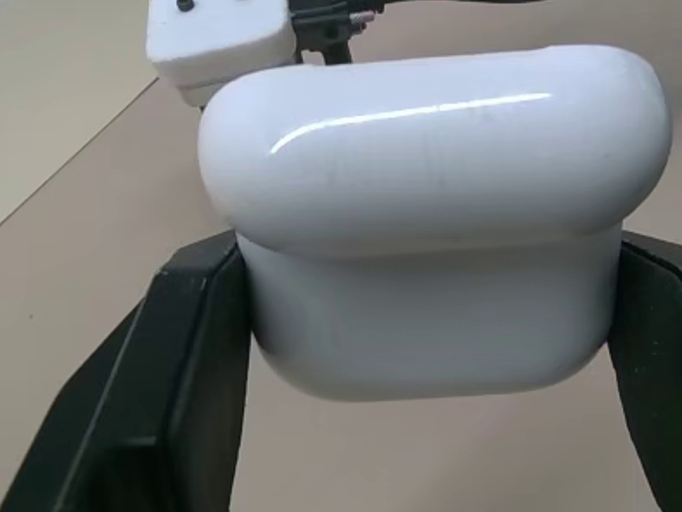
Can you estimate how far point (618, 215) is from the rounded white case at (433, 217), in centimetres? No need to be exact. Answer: Looks like 2 centimetres.
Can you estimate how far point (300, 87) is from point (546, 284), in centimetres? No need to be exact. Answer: Looks like 4 centimetres.
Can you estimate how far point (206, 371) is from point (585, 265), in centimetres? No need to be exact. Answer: Looks like 5 centimetres.
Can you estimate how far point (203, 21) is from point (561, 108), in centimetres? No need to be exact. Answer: Looks like 17 centimetres.
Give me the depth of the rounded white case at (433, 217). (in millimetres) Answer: It's about 72 millimetres away.
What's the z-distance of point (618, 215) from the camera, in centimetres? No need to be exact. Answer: The camera is 7 centimetres from point (618, 215).
